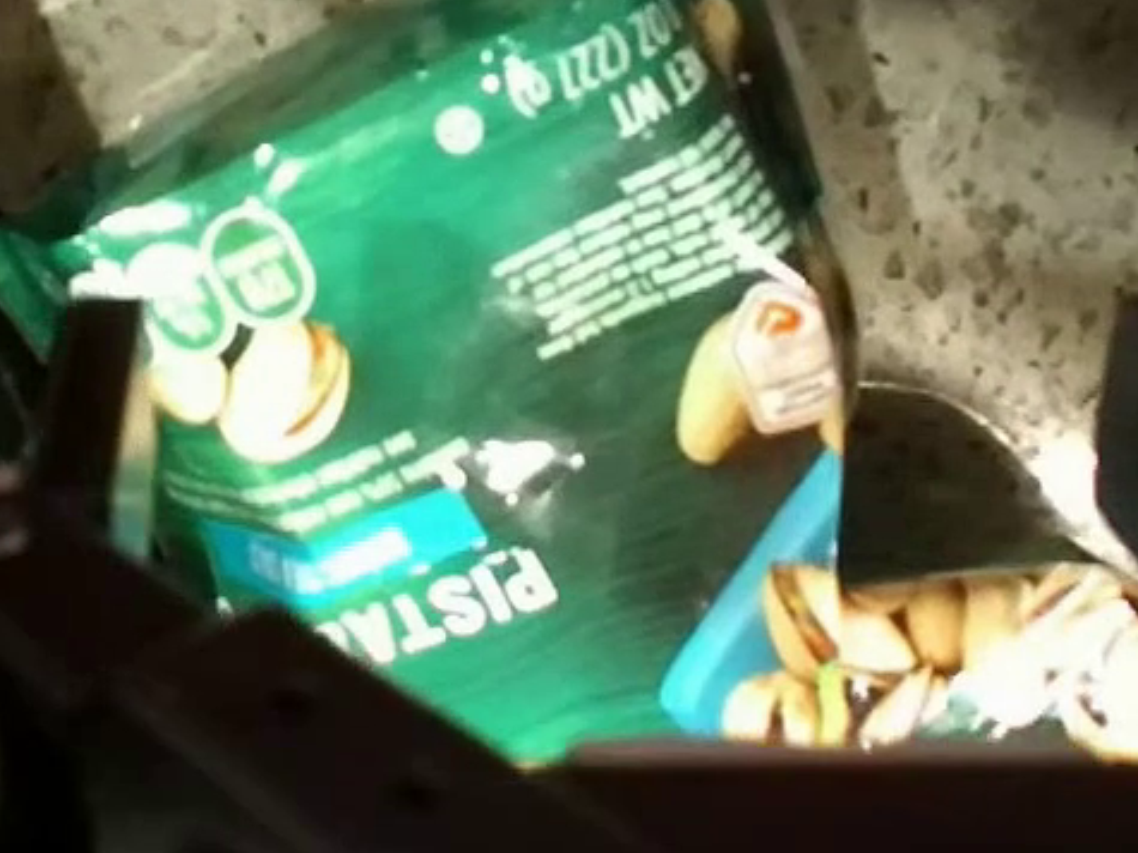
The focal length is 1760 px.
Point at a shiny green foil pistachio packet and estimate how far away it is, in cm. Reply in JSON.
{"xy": [461, 243], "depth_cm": 20.9}
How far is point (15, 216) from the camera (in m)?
0.241
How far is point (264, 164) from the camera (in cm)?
20.9
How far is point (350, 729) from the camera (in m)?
0.089
